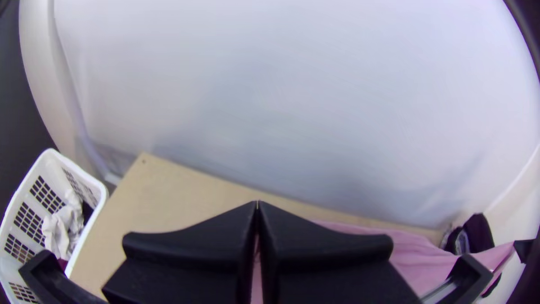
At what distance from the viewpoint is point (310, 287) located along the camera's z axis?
0.035 meters

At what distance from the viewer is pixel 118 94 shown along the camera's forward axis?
1.310 ft

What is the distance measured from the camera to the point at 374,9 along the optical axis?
0.188 metres

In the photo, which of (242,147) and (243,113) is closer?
(243,113)

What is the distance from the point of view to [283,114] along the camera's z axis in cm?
36.9

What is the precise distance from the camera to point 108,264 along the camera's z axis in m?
0.247

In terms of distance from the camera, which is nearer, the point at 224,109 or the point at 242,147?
the point at 224,109

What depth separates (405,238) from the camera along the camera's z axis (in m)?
0.388

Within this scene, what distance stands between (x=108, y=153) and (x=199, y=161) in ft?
1.507

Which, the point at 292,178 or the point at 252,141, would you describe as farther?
the point at 292,178

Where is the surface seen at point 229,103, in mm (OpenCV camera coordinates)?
(-54, -104, 375)

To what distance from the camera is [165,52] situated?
309mm

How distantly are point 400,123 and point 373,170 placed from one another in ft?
0.487

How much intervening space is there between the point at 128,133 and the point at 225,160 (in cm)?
32.5

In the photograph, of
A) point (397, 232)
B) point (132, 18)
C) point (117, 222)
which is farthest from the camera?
point (397, 232)

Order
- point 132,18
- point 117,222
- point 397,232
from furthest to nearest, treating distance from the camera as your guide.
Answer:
point 397,232 → point 117,222 → point 132,18

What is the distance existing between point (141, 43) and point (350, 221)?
617mm

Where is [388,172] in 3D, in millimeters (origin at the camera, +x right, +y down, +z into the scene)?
(334, 43, 409)

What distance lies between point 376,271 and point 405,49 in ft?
1.141

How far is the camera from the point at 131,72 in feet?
1.143

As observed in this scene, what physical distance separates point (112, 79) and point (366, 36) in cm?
55.9

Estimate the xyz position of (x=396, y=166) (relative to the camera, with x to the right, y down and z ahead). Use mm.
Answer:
(345, 26, 389)

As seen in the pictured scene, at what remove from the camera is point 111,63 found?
1.094 feet
